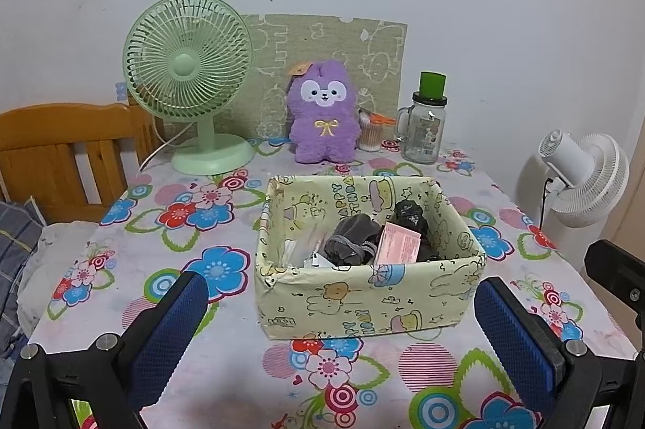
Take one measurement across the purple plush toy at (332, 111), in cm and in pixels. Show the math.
True size ≈ 12.6 cm
Opposite edges: (293, 115), (356, 109)
Size in the image = √((356 − 293)² + (115 − 109)²) = 63 px
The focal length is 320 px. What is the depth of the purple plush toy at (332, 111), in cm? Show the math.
Depth = focal length × true size / size in the image = 320 × 12.6 / 63 = 64.0 cm
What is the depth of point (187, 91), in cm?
44.5
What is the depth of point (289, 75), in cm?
68.1
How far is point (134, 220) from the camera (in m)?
0.417
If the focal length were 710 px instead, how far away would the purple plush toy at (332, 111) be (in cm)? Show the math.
Depth = focal length × true size / size in the image = 710 × 12.6 / 63 = 142.0 cm
